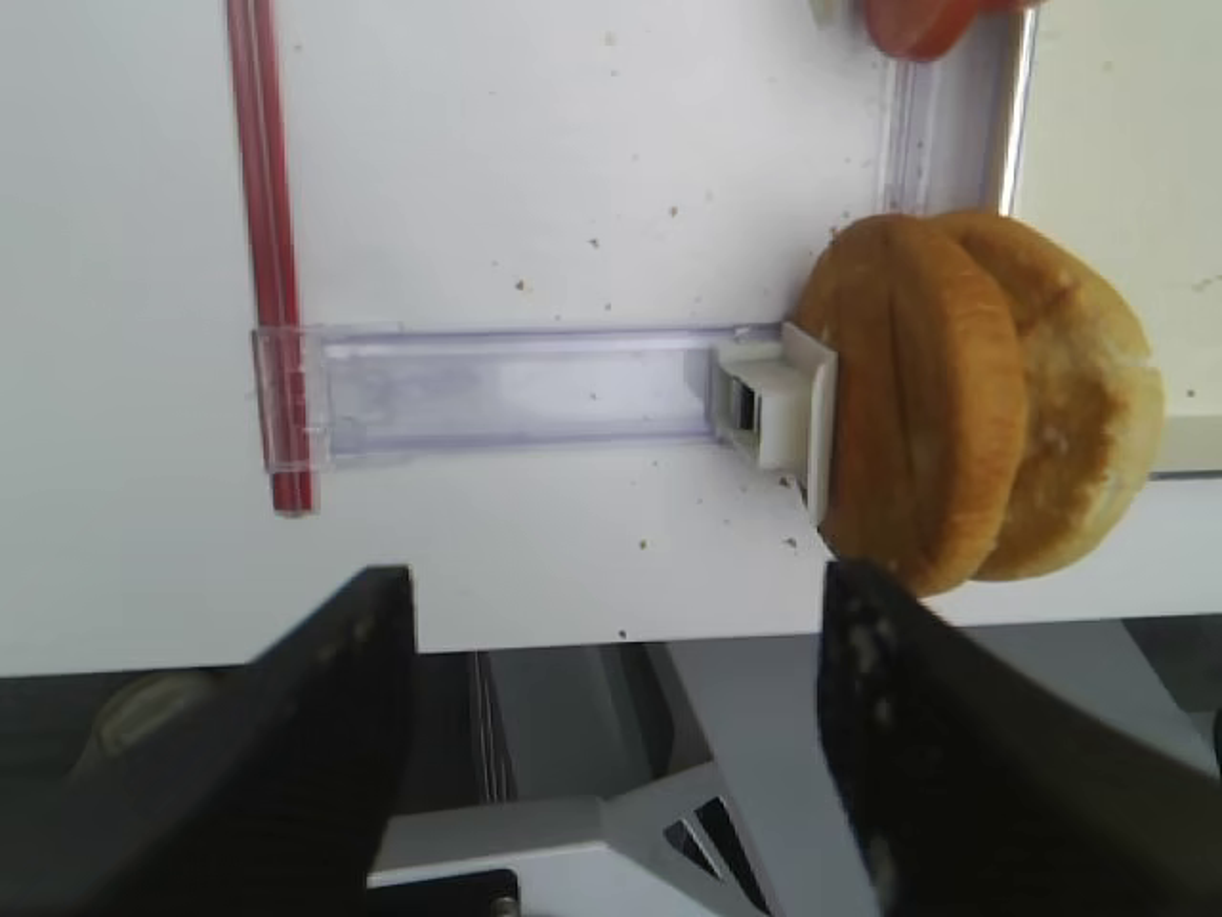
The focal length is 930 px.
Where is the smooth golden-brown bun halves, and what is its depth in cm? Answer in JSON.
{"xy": [974, 423], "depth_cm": 17.9}
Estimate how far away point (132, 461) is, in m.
0.250
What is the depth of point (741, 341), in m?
0.261
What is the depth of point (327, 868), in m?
0.089
